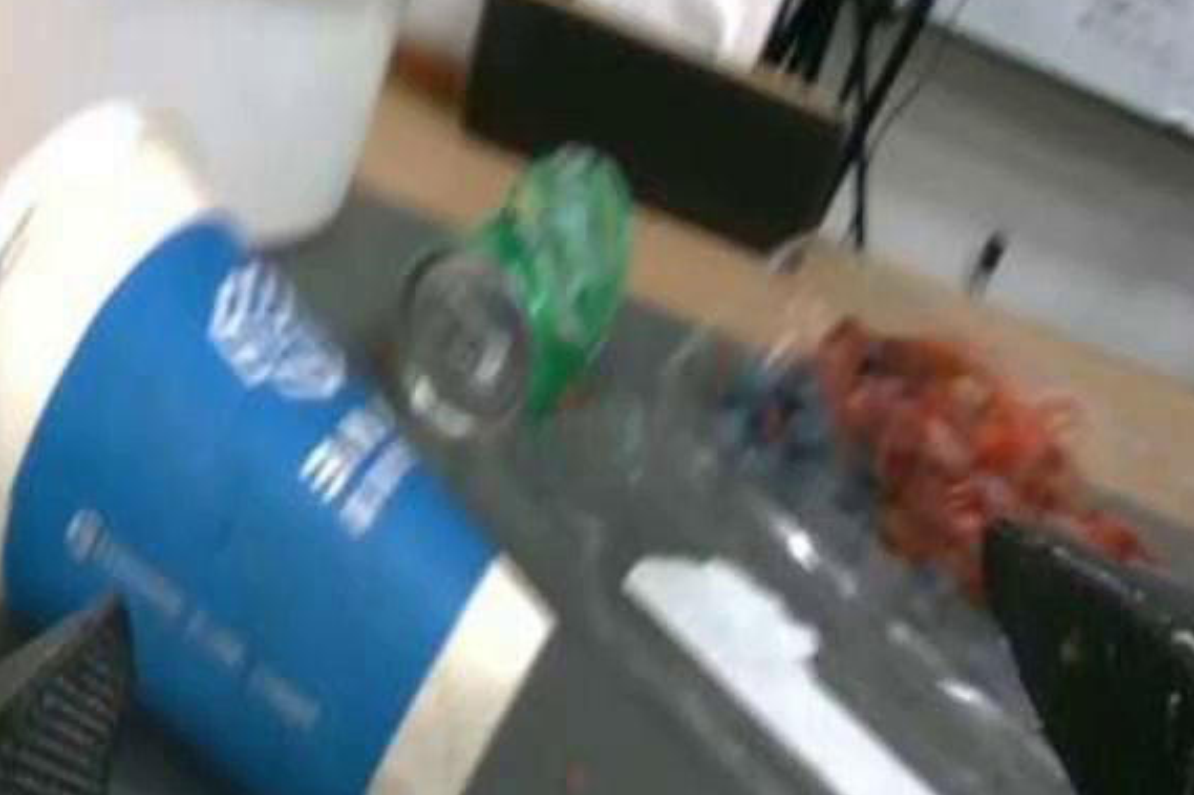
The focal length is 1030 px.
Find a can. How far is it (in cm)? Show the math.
Pixel: (504, 317)
Edges: (470, 238), (584, 370)
Size in the image = sqrt((584 - 470)^2 + (370 - 238)^2) = 174 px
Real size: about 6.1 cm
Depth = focal length * real size / size in the image = 1030 * 6.1 / 174 = 36.1 cm
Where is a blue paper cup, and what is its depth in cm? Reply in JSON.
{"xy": [141, 426], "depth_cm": 18.8}
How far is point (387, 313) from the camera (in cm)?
41.1
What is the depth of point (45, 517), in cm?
19.1
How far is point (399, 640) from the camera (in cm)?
19.1
